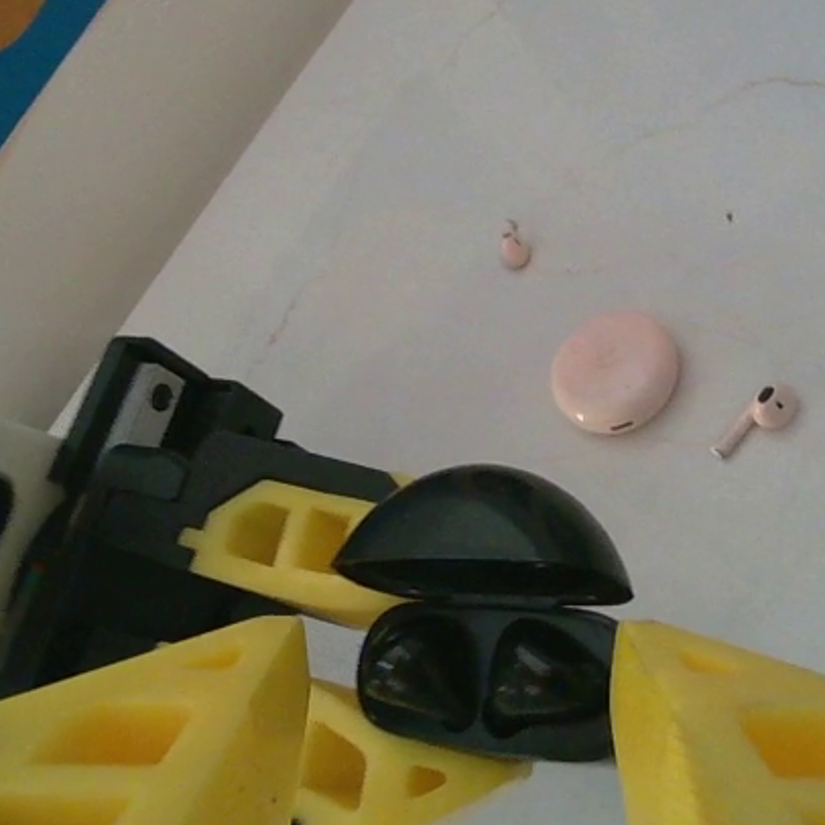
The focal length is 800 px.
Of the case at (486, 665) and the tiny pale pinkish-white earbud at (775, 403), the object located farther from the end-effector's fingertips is the tiny pale pinkish-white earbud.
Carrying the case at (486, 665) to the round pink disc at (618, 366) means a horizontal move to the right in the frame.
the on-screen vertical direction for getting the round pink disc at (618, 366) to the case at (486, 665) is down
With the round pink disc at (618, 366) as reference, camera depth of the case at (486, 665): closer.
